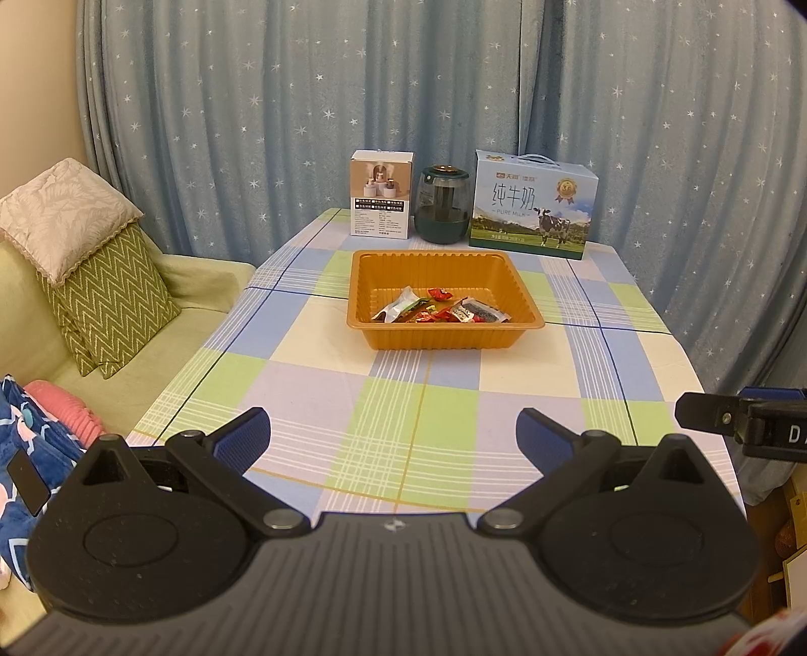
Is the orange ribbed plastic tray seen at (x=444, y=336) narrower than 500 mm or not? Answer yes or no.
Yes.

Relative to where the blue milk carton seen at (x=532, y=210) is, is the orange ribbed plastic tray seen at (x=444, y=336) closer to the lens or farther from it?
closer

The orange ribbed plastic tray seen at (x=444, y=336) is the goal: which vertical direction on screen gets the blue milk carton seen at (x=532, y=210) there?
down

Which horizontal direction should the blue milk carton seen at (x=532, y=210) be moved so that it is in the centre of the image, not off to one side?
left

